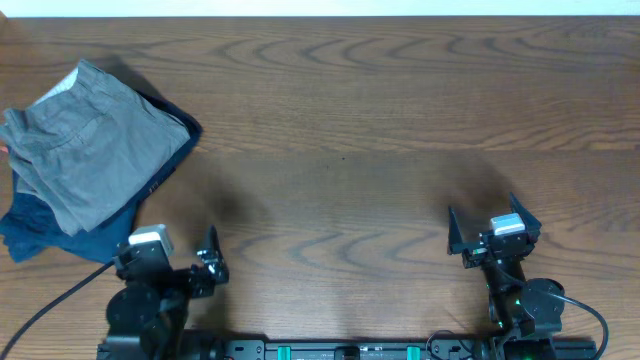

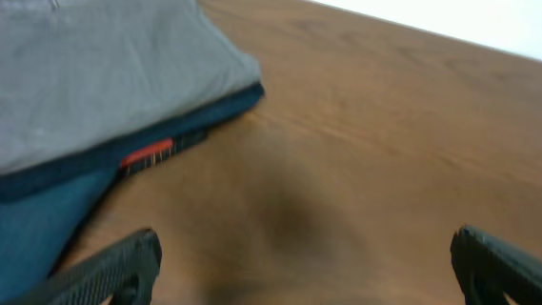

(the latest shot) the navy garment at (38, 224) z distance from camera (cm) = 23.0
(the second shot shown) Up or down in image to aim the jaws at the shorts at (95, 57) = up
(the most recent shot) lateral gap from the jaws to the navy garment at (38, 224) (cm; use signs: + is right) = -20.1
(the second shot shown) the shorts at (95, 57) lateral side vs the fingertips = left
